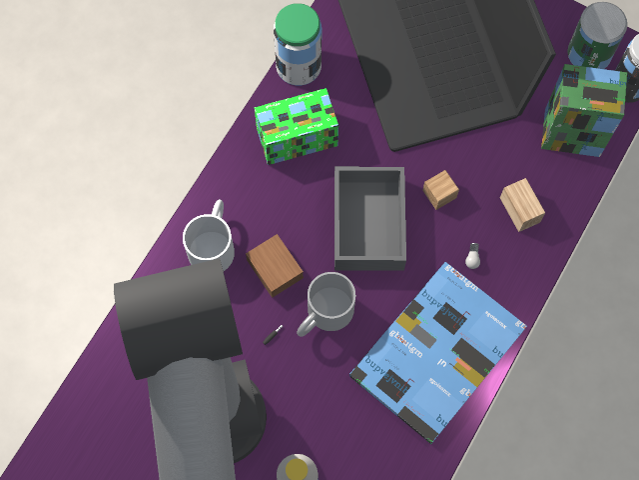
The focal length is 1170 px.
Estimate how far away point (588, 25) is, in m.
1.851
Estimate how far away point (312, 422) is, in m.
1.756
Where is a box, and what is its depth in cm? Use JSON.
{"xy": [297, 126], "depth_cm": 182.4}
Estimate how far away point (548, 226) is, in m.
1.858
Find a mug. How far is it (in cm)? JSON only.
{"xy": [328, 303], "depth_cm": 181.2}
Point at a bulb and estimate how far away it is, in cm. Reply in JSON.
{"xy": [473, 256], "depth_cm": 181.9}
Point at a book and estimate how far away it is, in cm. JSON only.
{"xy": [437, 352], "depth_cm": 177.4}
